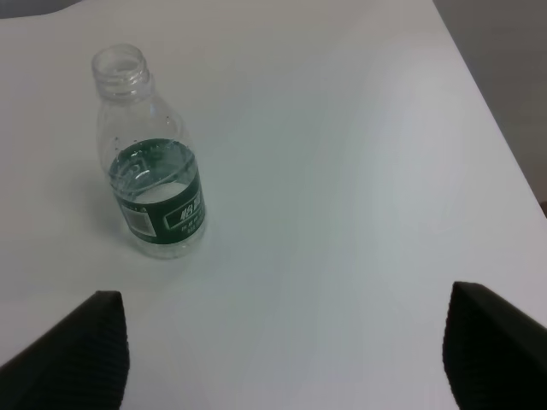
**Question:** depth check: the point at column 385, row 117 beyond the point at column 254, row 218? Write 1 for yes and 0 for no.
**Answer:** 1

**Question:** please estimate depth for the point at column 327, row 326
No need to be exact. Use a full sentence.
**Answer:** As far as I can tell, the point at column 327, row 326 is 35 cm from the camera.

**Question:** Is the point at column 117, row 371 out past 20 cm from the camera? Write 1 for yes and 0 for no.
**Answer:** 0

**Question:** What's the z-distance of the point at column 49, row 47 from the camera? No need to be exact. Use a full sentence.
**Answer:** The camera is separated from the point at column 49, row 47 by 55 cm.

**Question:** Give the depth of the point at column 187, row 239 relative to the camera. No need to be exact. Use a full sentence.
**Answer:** The point at column 187, row 239 has a depth from the camera of 38 cm.

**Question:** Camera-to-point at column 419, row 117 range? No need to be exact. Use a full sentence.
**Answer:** The z-distance from the camera to the point at column 419, row 117 is 48 cm.

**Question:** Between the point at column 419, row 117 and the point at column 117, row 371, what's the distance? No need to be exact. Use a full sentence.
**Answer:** The point at column 117, row 371 lies at a distance from the point at column 419, row 117 of about 42 cm.

